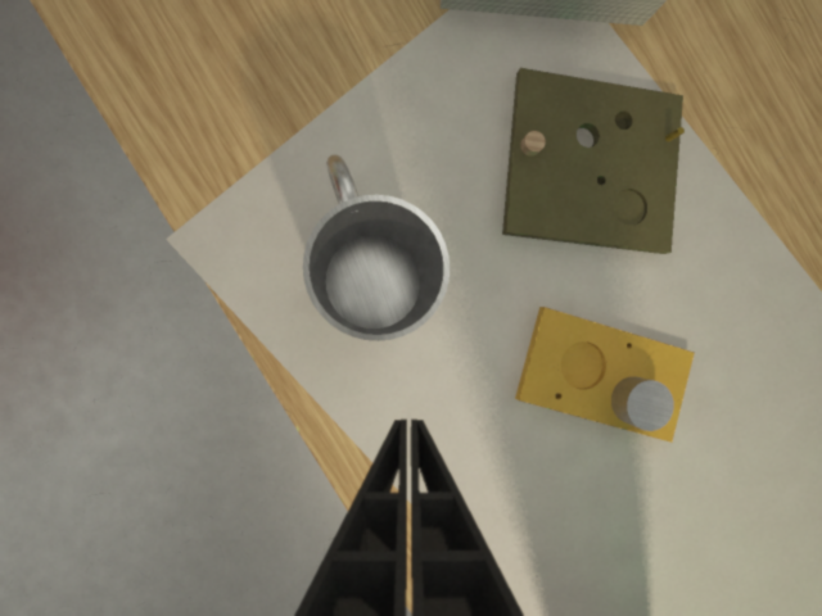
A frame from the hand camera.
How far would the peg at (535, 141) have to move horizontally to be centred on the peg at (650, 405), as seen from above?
20.5 cm
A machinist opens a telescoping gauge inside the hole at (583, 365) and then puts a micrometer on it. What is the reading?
3.6 cm
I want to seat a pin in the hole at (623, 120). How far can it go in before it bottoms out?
0.7 cm
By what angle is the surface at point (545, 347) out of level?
0°
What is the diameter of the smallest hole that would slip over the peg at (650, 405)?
3.6 cm
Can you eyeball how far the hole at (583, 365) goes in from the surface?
0.5 cm
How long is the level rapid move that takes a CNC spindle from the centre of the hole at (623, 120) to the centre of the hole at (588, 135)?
3.2 cm
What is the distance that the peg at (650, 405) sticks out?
1.9 cm
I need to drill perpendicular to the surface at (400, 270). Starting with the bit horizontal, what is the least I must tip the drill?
90°
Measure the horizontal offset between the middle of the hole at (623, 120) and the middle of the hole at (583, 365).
18.9 cm
